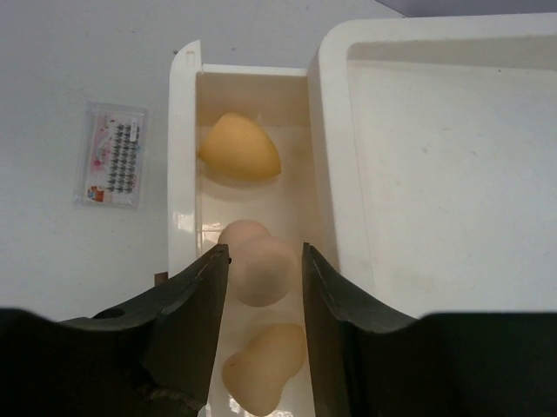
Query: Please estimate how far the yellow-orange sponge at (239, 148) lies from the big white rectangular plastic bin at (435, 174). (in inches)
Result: about 4.5in
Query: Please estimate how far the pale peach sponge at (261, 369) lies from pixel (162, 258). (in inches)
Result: about 8.7in
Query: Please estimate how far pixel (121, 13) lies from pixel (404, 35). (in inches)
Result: about 15.1in
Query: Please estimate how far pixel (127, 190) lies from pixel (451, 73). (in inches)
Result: about 13.0in
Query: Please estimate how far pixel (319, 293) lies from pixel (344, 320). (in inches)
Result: about 0.9in
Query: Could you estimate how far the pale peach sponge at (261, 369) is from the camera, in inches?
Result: about 7.6in
